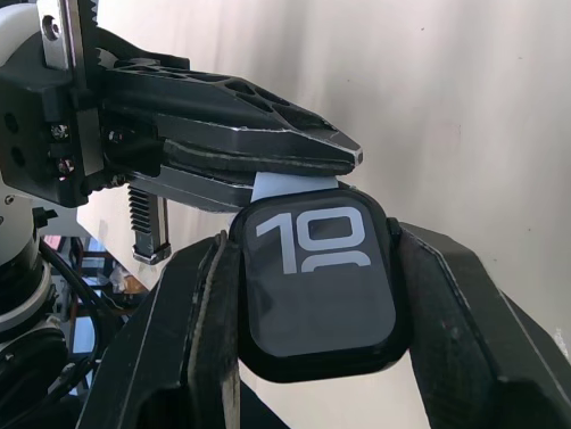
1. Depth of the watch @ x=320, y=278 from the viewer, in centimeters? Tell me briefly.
The distance from the camera to the watch @ x=320, y=278 is 8.9 centimeters.
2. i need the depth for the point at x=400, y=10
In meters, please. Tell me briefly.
The point at x=400, y=10 has a depth from the camera of 0.157 meters.
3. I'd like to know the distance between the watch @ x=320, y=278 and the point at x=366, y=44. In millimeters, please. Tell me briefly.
Straight-line distance, the watch @ x=320, y=278 to the point at x=366, y=44: 114 millimeters.
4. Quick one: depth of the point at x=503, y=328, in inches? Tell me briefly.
The z-distance from the camera to the point at x=503, y=328 is 2.5 inches.
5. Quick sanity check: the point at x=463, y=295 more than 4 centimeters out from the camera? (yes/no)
yes
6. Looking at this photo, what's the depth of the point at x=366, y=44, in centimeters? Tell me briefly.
Measured from the camera, the point at x=366, y=44 is 17.0 centimeters away.
